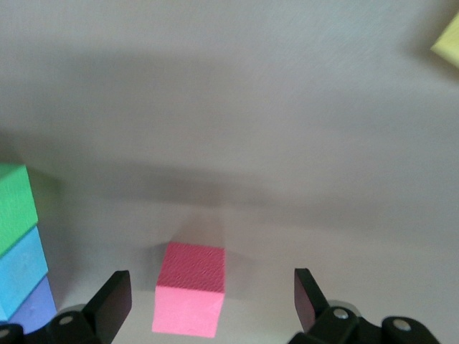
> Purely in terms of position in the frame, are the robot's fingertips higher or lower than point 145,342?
The robot's fingertips are higher in the frame.
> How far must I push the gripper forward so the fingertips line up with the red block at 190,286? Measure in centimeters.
Estimated 6.6 centimeters.
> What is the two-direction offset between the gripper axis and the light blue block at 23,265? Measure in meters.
It's 0.184 meters to the left and 0.038 meters down in the gripper's frame.
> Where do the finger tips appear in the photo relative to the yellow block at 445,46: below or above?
In the photo, the finger tips are below the yellow block at 445,46.
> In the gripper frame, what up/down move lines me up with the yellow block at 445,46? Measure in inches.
For the arm to point straight at the yellow block at 445,46, its up/down shift in the gripper frame is 5.9 inches up.
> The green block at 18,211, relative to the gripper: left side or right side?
Left for the green block at 18,211.
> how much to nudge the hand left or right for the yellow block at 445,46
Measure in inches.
Best guess: 6.8 inches to the right.
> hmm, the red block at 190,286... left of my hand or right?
Pretty sure it's left.
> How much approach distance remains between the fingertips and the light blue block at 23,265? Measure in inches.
Approximately 3.6 inches.
